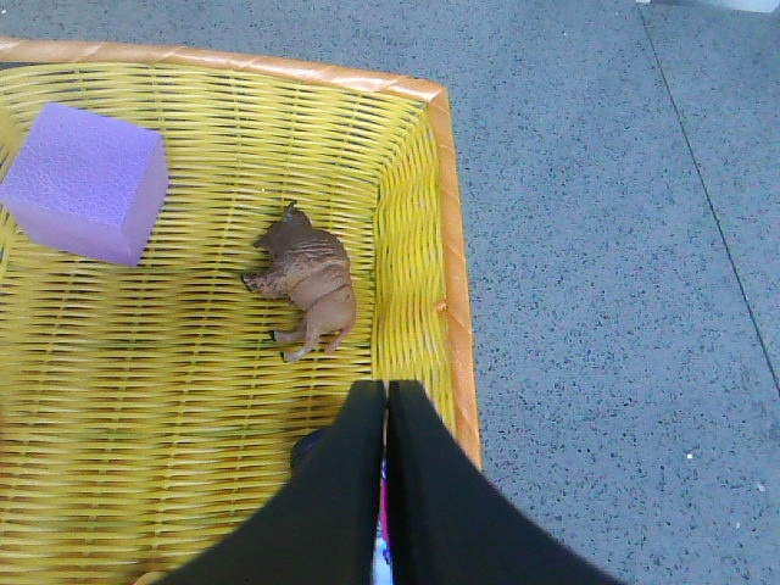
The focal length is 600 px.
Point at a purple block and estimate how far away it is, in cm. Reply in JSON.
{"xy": [85, 185], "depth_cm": 30.9}
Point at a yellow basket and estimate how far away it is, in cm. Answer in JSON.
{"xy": [155, 411], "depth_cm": 32.7}
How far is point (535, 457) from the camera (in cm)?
35.6
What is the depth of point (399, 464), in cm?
8.7
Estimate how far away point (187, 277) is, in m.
0.36
